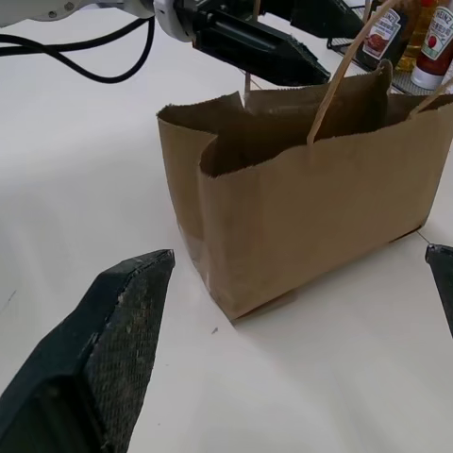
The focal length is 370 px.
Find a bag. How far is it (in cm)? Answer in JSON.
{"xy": [277, 207], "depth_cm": 23.7}
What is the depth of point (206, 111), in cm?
26.2
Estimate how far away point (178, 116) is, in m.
0.257
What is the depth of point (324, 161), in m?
0.236
